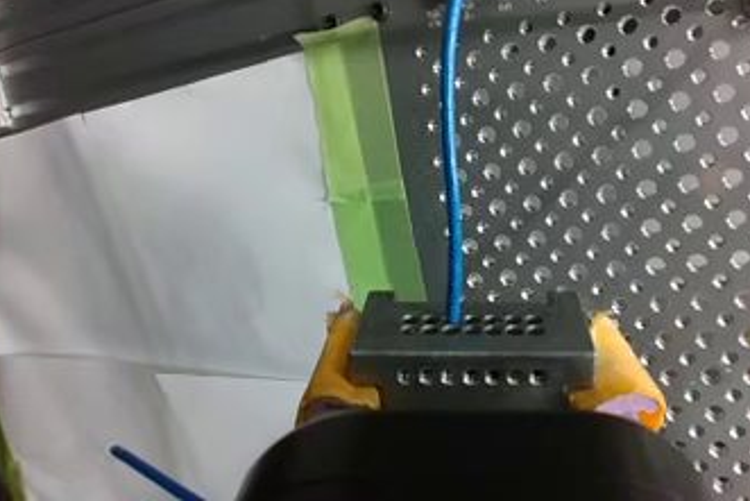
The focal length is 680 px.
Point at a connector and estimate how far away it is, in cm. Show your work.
Pixel: (472, 336)
Edges: (352, 350), (592, 350)
Size in pixels = 592 - 352 = 240 px
True size ≈ 4.0 cm
Depth = focal length * true size / size in pixels = 680 * 4.0 / 240 = 11.3 cm
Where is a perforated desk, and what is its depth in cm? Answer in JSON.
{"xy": [703, 184], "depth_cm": 33.5}
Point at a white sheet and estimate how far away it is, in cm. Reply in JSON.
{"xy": [148, 218], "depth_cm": 47.9}
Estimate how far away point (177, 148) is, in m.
0.453
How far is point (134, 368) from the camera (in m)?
0.524
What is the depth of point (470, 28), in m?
0.361
